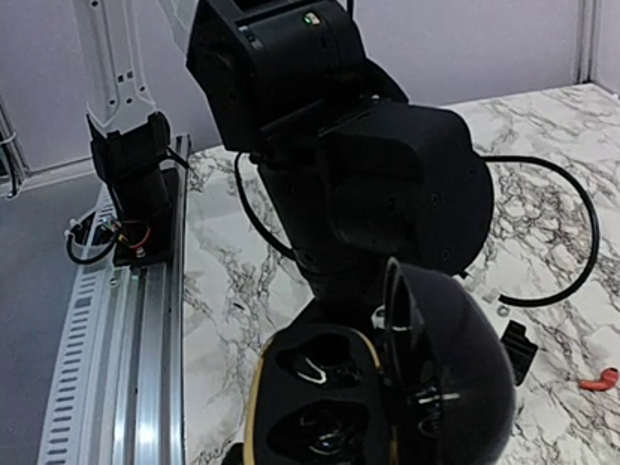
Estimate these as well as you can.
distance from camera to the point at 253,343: 17.2 in
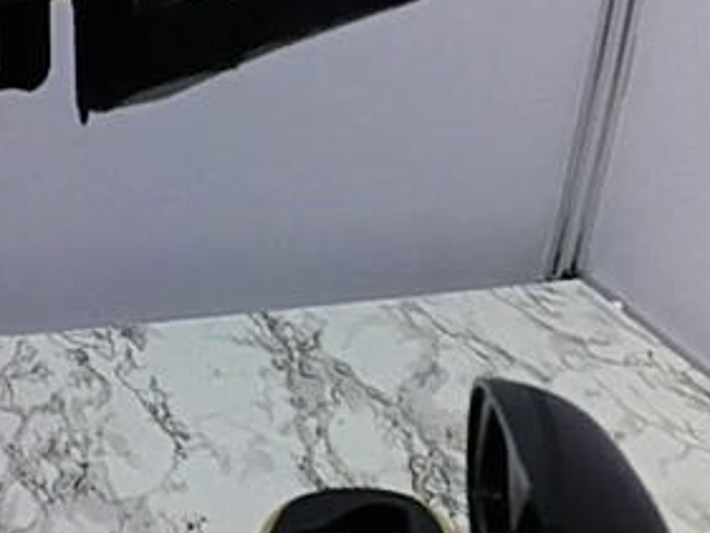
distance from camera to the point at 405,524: 3.8 in
